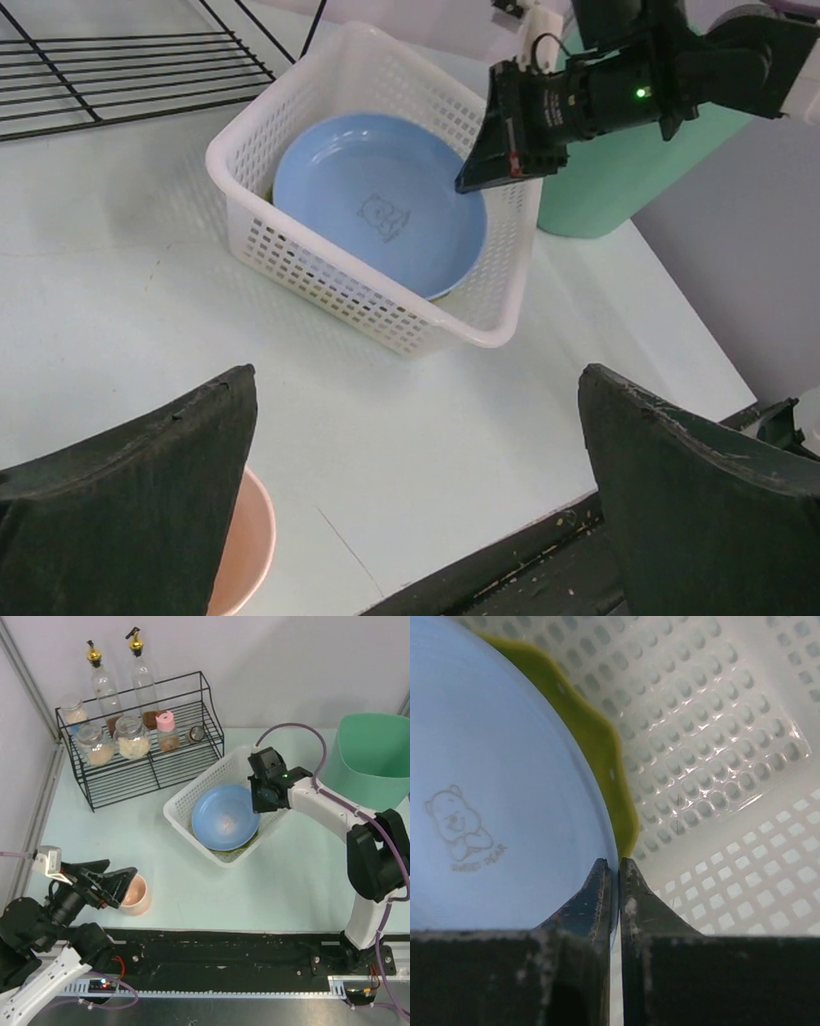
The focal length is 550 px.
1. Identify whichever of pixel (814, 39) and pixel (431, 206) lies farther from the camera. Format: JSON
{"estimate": "pixel (431, 206)"}
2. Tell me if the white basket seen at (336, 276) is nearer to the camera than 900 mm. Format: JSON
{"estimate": true}
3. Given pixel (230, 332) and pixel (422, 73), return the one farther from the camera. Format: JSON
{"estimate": "pixel (422, 73)"}
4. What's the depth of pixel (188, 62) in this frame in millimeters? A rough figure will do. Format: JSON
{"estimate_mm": 581}
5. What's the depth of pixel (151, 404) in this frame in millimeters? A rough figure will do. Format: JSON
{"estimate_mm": 372}
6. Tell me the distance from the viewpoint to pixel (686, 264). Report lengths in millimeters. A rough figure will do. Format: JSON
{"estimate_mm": 895}
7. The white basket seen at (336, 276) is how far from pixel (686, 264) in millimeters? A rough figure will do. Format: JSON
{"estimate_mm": 699}
